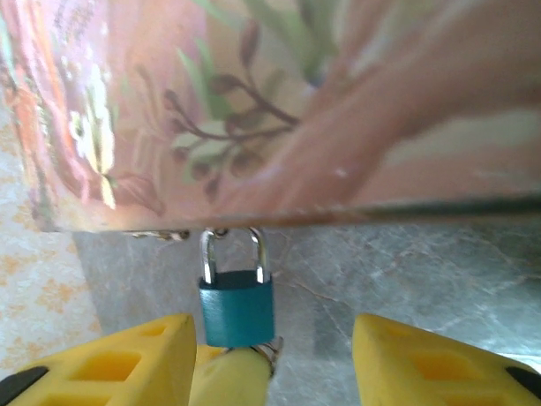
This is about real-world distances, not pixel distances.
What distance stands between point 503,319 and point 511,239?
1.01 inches

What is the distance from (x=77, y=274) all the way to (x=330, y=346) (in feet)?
1.917

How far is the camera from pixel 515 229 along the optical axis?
0.315 ft

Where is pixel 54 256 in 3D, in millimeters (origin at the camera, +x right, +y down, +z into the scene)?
(-375, 93, 598)

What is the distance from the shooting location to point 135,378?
0.201 feet

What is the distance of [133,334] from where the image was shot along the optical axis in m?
0.077

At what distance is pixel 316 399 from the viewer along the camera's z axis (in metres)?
0.178

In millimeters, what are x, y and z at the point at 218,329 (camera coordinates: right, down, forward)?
(-18, 43, 117)

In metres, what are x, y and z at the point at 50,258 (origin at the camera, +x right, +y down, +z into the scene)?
(-0.379, 0.095, 0.594)

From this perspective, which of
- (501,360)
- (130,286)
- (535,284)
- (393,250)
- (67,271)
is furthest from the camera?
(67,271)

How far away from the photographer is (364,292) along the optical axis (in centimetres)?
14.1

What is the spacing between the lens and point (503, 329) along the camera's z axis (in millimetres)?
104

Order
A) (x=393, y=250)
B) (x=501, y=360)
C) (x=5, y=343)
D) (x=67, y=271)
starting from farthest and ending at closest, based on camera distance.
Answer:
(x=67, y=271), (x=5, y=343), (x=393, y=250), (x=501, y=360)

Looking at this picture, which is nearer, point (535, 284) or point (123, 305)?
point (535, 284)

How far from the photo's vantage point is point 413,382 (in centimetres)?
5.9

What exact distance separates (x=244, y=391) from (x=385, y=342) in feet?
0.212

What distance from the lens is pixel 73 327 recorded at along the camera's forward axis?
586 mm

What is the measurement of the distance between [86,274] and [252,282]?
0.495 metres

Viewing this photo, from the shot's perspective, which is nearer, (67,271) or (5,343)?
(5,343)

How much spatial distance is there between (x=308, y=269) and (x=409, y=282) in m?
0.050

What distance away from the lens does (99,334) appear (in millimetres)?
606

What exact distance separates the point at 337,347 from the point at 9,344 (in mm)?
591

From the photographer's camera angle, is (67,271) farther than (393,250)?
Yes
